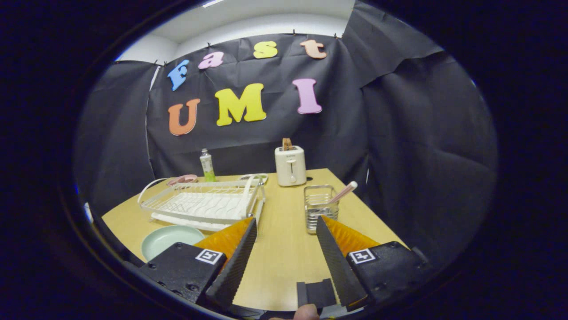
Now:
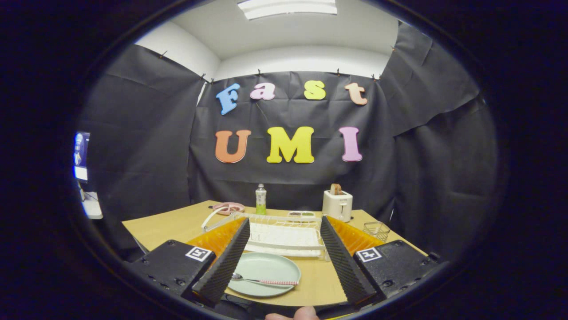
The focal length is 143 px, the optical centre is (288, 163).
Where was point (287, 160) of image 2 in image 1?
[237, 120]
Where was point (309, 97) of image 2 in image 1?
[259, 56]
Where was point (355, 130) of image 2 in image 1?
[311, 81]
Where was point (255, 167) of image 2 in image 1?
[207, 134]
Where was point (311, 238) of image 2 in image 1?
[243, 205]
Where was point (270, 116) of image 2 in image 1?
[218, 80]
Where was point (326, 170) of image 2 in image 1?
[281, 126]
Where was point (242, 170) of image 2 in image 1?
[195, 140]
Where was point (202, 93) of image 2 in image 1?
[155, 76]
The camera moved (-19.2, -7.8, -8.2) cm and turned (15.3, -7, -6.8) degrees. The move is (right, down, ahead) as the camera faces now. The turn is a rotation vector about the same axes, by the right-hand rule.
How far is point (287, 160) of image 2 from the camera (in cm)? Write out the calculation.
In image 1: (237, 120)
Lens distortion: too large to triangulate
Depth ≈ 100.5 cm
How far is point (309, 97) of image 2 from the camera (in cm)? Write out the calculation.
In image 1: (259, 56)
Lens distortion: too large to triangulate
Depth ≈ 105.5 cm
